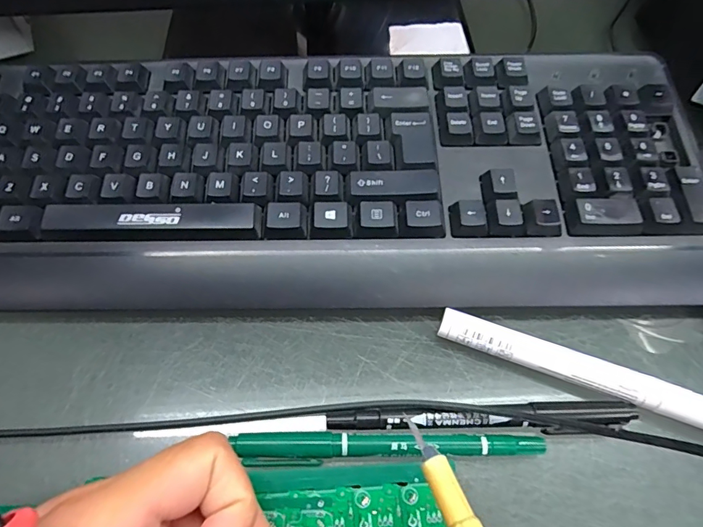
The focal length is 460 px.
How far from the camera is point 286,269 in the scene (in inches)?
9.30

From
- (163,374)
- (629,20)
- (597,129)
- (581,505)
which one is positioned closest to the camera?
(581,505)

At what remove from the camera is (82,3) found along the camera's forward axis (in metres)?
0.27

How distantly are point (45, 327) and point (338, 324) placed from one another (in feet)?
0.51

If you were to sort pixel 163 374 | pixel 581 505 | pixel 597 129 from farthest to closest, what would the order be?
1. pixel 597 129
2. pixel 163 374
3. pixel 581 505

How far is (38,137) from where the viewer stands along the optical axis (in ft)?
0.83

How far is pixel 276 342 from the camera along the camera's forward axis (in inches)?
9.26

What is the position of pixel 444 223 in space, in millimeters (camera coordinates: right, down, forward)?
(48, -21, 241)

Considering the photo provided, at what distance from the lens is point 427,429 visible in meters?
0.21

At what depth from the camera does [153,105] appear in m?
0.26

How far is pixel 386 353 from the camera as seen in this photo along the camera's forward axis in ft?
0.77

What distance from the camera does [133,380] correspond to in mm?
223

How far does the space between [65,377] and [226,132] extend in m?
0.15

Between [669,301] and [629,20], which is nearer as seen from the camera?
[669,301]

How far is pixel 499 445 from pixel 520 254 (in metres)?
0.10

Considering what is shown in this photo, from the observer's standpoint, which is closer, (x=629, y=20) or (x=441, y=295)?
(x=441, y=295)

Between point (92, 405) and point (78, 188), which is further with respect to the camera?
point (78, 188)

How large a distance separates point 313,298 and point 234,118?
11.5 centimetres

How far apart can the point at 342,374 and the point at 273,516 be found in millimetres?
71

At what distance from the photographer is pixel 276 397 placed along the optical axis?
22.1 cm

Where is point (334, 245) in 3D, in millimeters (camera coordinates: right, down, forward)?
(-9, -10, 239)

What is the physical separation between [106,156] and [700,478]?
0.33 meters

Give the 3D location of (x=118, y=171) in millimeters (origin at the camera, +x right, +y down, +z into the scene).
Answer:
(-129, -51, 246)
